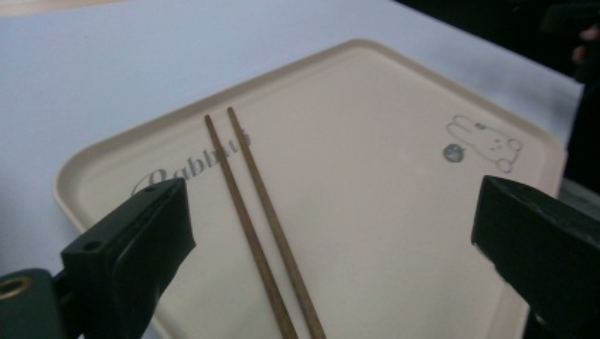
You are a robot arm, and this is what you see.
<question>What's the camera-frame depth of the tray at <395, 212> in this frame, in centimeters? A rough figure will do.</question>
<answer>It's about 22 centimeters away.</answer>
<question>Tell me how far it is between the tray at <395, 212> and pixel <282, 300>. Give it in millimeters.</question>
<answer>Best guess: 105 millimeters.</answer>
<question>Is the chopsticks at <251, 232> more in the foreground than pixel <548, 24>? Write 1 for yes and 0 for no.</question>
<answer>1</answer>
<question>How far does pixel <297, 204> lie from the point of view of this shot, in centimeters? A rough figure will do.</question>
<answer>21 centimeters, roughly.</answer>
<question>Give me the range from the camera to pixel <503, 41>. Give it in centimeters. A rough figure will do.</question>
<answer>Maybe 52 centimeters.</answer>
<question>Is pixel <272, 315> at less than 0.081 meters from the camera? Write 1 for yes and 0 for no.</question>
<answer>0</answer>
